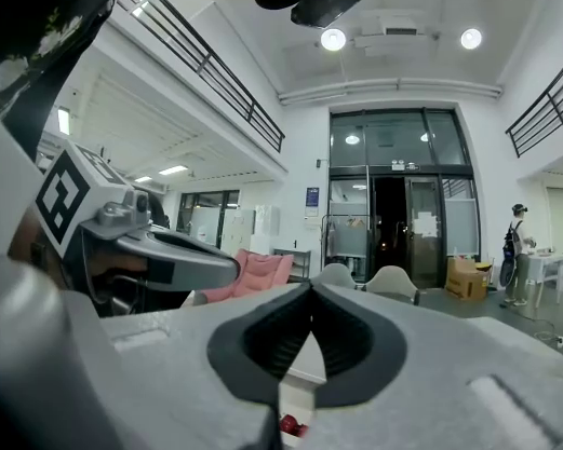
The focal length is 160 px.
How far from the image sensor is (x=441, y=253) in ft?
8.401

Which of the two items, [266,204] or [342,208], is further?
[266,204]

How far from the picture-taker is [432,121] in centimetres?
265.6

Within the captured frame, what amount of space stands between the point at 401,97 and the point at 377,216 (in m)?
3.282

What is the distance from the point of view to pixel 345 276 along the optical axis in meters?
1.660

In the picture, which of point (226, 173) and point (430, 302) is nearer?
point (430, 302)

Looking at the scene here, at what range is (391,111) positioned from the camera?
124.78 inches

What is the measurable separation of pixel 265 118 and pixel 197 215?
4130mm

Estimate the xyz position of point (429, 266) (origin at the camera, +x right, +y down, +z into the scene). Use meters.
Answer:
(3.166, 1.019, 2.682)

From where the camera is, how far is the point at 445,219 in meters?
2.517

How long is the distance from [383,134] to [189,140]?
452.2 centimetres

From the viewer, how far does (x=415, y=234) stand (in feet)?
9.404

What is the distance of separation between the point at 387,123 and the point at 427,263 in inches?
145.85

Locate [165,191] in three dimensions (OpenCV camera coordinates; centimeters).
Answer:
(-511.0, -131.9, 649.5)

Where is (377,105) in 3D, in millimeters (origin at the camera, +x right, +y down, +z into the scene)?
(2499, -3203, 3162)

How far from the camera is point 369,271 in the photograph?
3299 mm

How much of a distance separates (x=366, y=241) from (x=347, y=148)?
242.3 centimetres

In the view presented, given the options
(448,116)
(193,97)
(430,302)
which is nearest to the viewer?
(193,97)

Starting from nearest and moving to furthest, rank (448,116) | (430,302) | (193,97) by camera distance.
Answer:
1. (193,97)
2. (430,302)
3. (448,116)

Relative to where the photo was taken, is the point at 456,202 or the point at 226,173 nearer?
the point at 456,202

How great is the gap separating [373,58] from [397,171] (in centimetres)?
330.6

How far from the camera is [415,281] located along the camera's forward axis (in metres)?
2.813

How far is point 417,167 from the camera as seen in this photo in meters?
2.809
